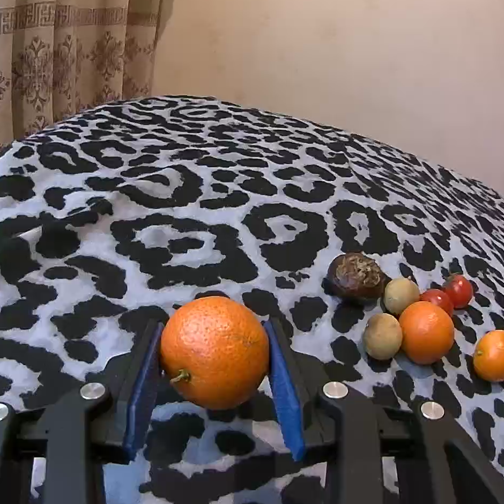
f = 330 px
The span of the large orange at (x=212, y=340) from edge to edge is 3.6cm.
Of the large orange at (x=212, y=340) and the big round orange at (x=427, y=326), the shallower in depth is the large orange.
